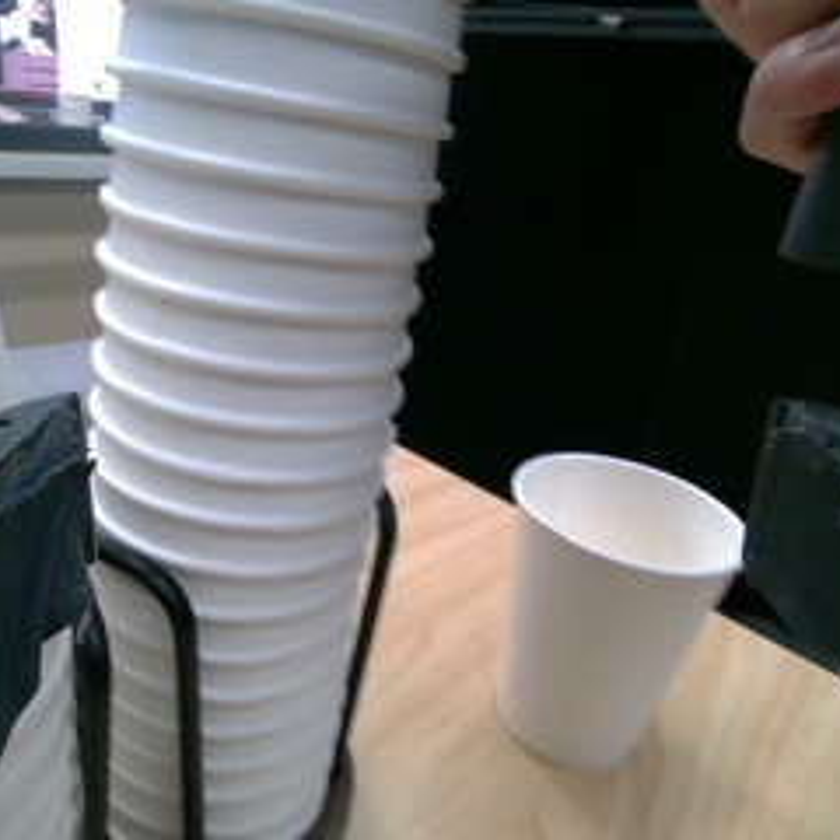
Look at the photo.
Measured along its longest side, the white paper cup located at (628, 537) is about 12.5 centimetres.
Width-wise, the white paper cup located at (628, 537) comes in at 7.1 centimetres.
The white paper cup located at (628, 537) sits 33.4 centimetres from the camera.
